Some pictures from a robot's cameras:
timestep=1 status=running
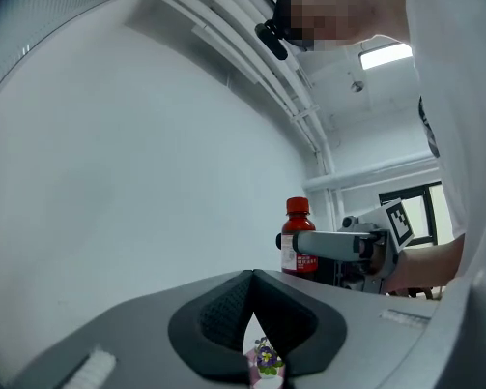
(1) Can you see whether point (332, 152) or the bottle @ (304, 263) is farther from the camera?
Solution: Point (332, 152).
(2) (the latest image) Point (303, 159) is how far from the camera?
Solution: 236 cm.
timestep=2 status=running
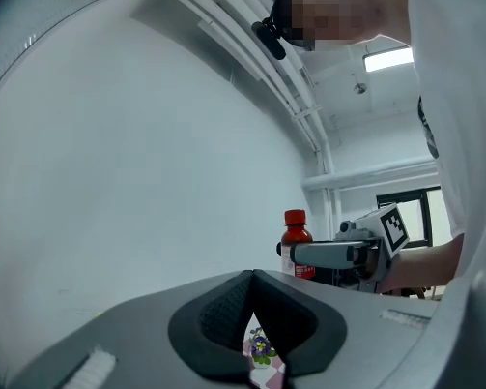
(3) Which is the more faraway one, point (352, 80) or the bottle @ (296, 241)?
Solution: Point (352, 80).
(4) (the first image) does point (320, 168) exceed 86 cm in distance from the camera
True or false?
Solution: True.
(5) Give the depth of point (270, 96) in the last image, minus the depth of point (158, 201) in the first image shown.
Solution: 107 cm.
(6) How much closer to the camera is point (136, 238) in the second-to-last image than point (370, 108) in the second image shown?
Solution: 112 cm.
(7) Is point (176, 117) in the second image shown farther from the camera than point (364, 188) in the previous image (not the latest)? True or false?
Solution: False.
